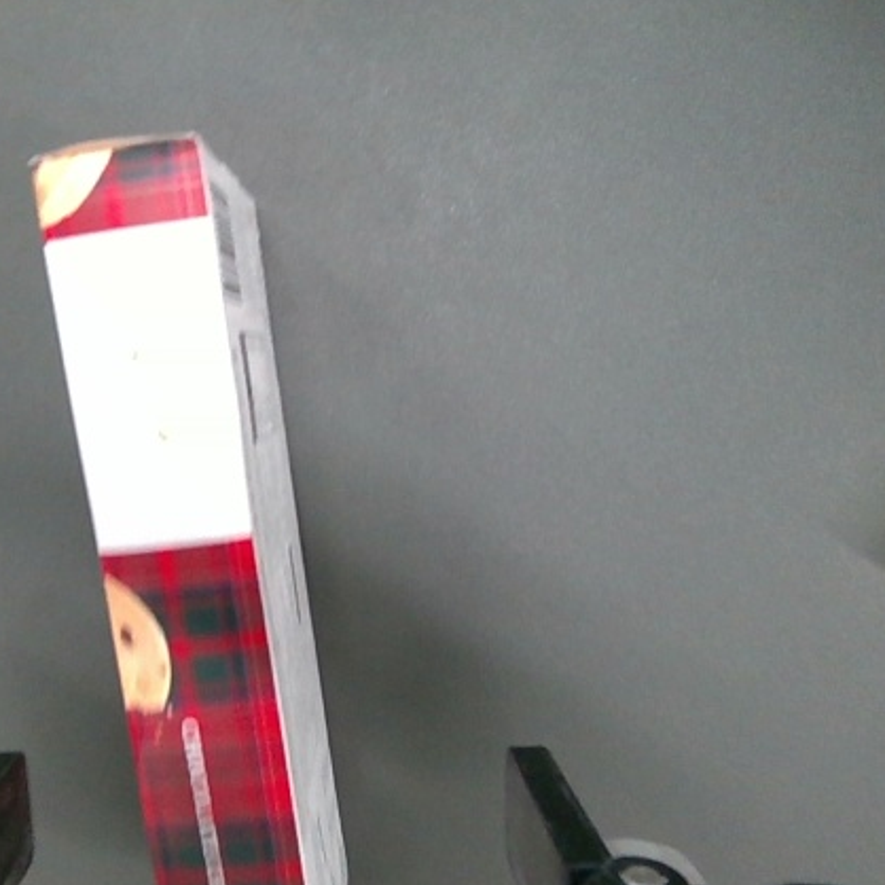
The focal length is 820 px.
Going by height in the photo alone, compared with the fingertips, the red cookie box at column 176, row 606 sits higher.
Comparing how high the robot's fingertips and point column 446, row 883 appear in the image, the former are higher.
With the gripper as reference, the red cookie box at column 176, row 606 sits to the left.
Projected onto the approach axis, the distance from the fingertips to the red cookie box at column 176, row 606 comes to 3.9 cm.
